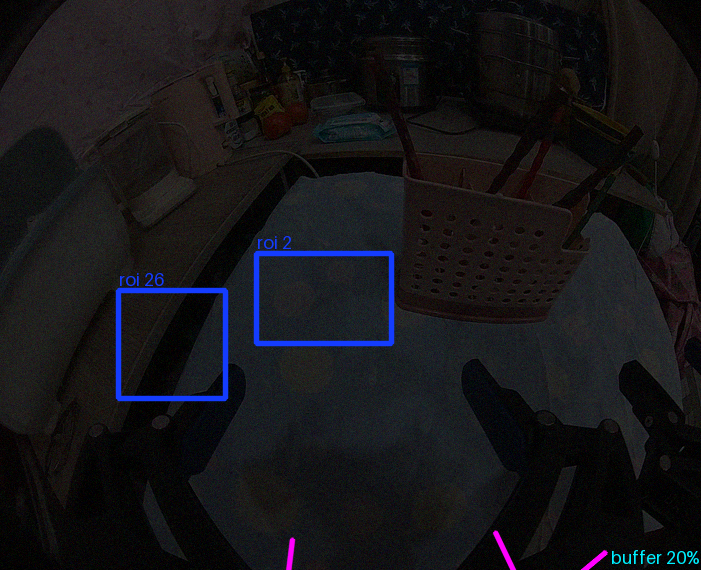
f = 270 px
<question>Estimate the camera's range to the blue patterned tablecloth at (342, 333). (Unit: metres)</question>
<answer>From the lens, the blue patterned tablecloth at (342, 333) is about 0.269 m away.</answer>
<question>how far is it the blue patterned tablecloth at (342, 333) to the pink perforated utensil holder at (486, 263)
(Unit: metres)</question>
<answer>The direct distance between the blue patterned tablecloth at (342, 333) and the pink perforated utensil holder at (486, 263) works out to 0.154 m.</answer>
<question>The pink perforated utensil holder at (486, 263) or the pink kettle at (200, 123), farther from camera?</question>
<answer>Of the pink perforated utensil holder at (486, 263) and the pink kettle at (200, 123), the more distant from the viewpoint is the pink kettle.</answer>
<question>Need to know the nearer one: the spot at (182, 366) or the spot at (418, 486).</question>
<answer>Between the spot at (182, 366) and the spot at (418, 486), the one more in the foreground is the spot at (418, 486).</answer>
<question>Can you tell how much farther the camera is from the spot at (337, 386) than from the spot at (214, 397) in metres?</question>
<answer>The depth of the spot at (337, 386) exceeds that of the spot at (214, 397) by 0.158 m.</answer>
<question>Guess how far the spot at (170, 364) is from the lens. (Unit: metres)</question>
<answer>The range from the camera to the spot at (170, 364) is 0.505 m.</answer>
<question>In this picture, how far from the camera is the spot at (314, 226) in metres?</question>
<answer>As far as I can tell, the spot at (314, 226) is 0.381 m from the camera.</answer>
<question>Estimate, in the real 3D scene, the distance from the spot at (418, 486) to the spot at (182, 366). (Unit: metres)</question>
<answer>The 3D distance between the spot at (418, 486) and the spot at (182, 366) comes to 0.562 m.</answer>
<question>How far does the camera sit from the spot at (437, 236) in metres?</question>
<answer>The spot at (437, 236) appears at a camera distance of 0.205 m.</answer>
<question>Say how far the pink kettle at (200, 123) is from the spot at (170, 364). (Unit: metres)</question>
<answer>The straight-line distance between the pink kettle at (200, 123) and the spot at (170, 364) is 0.545 m.</answer>
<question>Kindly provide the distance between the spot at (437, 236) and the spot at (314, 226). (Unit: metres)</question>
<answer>The spot at (314, 226) lies at a distance from the spot at (437, 236) of about 0.219 m.</answer>
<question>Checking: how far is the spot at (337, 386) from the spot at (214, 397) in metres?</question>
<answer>The segment joining the spot at (337, 386) and the spot at (214, 397) has a length of 0.171 m.</answer>
